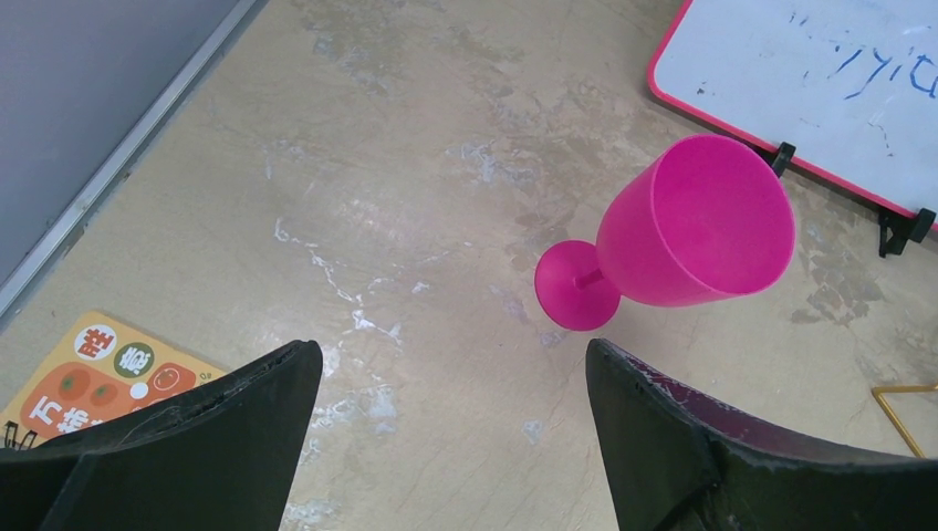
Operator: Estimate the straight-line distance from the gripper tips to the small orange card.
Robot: Approximately 0.263 metres.
